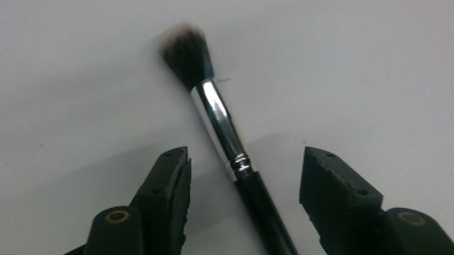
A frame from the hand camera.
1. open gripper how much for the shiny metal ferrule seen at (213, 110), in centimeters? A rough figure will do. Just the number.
1
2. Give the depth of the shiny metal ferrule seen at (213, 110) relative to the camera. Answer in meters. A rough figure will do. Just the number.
0.13
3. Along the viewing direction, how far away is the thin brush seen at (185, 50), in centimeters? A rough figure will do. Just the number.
13
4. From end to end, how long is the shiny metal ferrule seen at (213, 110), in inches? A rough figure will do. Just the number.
2
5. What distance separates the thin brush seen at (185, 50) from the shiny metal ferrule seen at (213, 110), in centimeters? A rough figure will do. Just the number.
3
